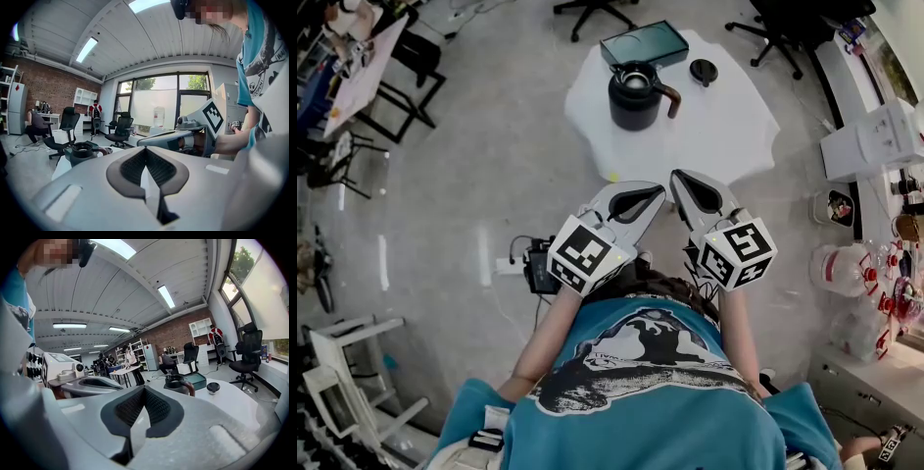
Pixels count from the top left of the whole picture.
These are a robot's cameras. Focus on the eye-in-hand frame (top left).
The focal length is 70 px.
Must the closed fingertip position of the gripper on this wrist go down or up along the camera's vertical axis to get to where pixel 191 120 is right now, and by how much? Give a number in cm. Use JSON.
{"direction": "up", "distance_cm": 4.0}

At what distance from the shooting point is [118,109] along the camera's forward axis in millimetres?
2932

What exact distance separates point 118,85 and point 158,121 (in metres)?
2.621

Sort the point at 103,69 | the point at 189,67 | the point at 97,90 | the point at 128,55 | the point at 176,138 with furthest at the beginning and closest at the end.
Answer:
the point at 97,90, the point at 103,69, the point at 128,55, the point at 189,67, the point at 176,138

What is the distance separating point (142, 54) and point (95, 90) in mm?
2818

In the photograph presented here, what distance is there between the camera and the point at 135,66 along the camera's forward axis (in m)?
2.152

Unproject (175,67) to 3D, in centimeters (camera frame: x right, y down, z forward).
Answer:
(87.8, -137.0, 168.2)

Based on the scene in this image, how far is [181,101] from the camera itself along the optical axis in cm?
183.5

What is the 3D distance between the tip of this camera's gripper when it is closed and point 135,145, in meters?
2.192

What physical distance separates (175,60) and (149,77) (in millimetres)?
1082

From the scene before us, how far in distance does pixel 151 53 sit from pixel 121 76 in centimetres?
152.4

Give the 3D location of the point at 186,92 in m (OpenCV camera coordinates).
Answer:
(1.161, -0.608, 1.731)

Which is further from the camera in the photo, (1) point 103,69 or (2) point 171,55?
(1) point 103,69

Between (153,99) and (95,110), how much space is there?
2.301 m

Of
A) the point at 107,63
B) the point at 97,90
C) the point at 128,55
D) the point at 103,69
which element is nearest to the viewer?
the point at 128,55

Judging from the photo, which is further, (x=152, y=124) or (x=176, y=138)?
(x=152, y=124)

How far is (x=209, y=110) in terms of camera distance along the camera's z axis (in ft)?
0.327

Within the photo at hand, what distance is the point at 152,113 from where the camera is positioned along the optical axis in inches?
88.12

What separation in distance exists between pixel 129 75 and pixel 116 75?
0.679 metres

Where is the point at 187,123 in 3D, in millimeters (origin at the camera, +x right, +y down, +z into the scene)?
(91, 20, 135)

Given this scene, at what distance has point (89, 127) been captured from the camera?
276.6 centimetres

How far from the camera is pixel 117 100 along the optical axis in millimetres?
2970

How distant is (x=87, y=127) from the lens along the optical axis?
8.697ft

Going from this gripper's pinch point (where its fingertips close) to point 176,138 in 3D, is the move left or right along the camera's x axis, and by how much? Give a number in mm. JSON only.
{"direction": "right", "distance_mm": 49}

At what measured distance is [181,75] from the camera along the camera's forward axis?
1.855 m

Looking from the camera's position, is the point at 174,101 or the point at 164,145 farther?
the point at 174,101

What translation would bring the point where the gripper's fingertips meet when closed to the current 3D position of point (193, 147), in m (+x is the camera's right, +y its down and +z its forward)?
(0.088, 0.014, 0.002)
